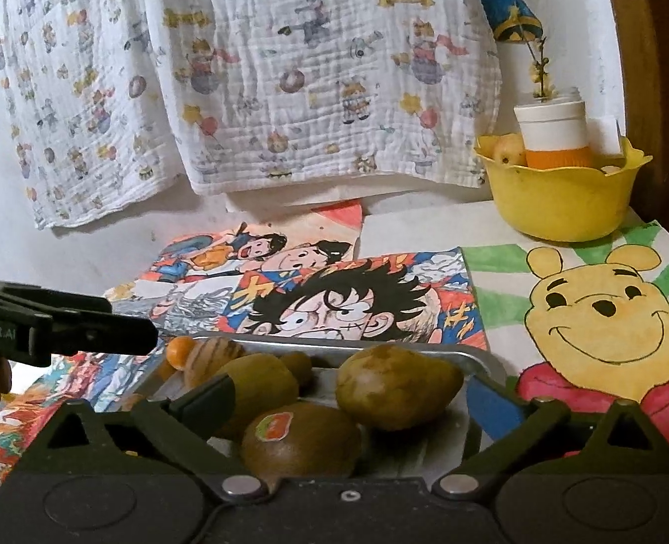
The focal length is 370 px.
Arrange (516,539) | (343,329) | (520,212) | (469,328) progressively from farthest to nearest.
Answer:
(520,212)
(343,329)
(469,328)
(516,539)

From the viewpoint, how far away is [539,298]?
0.296 meters

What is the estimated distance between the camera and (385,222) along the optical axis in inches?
20.61

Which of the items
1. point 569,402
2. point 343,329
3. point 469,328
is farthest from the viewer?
point 343,329

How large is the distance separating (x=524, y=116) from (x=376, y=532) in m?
0.407

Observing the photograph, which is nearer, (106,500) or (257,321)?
(106,500)

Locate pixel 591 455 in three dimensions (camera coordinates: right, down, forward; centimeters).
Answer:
(5.0, 3.6, 5.3)

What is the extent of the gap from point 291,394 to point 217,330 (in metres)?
0.183

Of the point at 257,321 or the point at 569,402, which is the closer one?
the point at 569,402

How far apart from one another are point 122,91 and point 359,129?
1.355ft

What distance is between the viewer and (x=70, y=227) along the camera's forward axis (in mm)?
685

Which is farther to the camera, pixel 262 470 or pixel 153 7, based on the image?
pixel 153 7

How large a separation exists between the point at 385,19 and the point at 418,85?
10.0 cm

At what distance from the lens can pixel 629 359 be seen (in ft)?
0.671

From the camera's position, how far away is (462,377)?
0.209m

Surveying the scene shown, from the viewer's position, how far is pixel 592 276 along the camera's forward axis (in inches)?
11.75

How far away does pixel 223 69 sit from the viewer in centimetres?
45.8

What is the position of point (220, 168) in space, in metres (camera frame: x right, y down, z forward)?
(-0.164, -0.149, 0.502)

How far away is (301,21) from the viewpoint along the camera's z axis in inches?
16.46

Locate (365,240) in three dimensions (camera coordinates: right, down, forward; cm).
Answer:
(4.1, -4.2, 49.4)

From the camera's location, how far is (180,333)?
384 mm

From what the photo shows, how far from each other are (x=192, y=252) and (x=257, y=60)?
1.057 ft

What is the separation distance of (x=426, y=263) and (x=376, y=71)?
26.2cm
